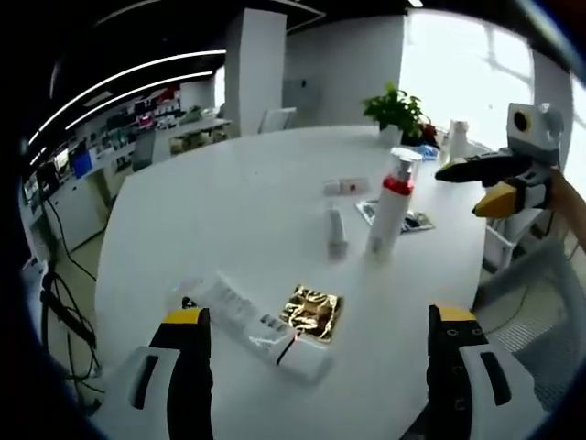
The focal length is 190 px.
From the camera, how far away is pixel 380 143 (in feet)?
3.24

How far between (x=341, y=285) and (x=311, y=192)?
0.839ft

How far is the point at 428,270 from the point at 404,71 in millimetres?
2558

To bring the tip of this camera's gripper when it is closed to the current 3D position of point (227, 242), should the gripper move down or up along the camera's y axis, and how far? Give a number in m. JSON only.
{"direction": "up", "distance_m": 0.023}

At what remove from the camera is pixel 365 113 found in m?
0.96

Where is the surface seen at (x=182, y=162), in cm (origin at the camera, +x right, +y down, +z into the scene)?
(-54.4, -26.5, 65.1)

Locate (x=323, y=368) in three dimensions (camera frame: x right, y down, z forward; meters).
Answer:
(0.012, 0.145, 0.160)

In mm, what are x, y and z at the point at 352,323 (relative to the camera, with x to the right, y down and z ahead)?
(46, 113, 203)

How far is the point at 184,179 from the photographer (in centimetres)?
51.0

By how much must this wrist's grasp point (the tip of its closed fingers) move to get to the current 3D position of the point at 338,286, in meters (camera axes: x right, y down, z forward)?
(0.037, 0.029, 0.122)

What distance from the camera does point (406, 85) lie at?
1.71 m

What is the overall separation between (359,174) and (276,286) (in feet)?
1.42

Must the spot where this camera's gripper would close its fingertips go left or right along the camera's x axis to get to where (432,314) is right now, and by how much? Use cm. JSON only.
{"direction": "right", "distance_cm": 7.2}

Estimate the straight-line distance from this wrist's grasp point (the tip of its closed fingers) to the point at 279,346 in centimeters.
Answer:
7.2

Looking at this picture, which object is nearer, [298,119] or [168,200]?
[168,200]

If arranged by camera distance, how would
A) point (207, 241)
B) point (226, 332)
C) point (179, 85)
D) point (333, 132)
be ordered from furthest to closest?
point (179, 85), point (333, 132), point (207, 241), point (226, 332)

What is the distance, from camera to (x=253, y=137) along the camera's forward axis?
0.94 meters

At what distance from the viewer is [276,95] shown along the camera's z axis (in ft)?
7.65

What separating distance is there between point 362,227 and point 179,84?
21.983 feet

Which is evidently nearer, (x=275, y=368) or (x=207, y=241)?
(x=275, y=368)

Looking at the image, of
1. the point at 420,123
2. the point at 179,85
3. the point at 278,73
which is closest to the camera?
the point at 420,123

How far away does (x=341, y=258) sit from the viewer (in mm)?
286

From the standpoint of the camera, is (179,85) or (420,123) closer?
(420,123)

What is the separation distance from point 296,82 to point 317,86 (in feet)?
1.57

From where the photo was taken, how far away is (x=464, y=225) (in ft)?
1.24

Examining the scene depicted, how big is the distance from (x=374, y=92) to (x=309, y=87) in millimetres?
1121

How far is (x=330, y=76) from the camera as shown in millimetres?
2230
